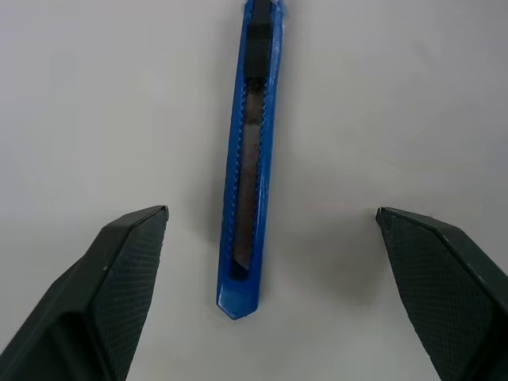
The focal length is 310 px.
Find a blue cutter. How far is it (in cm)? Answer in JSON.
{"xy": [230, 293], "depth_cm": 11.5}
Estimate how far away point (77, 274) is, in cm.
6.1
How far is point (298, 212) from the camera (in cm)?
12.3
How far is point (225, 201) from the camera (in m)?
0.114
